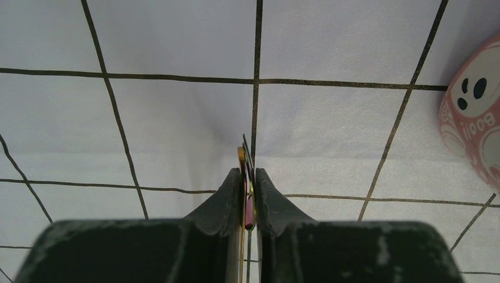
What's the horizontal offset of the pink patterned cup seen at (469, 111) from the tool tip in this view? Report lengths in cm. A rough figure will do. right: 10 cm
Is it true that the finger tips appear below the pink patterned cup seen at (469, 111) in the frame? yes
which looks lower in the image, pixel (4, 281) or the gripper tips pixel (4, 281)
